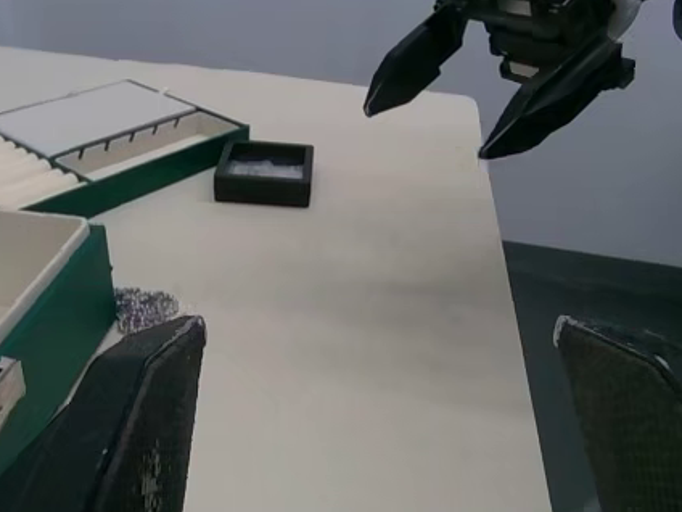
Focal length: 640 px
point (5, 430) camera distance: 0.224 m
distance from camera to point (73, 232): 0.289 m
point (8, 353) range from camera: 0.222 m
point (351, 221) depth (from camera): 0.431 m
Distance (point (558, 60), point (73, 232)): 0.236 m
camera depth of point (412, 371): 0.312 m
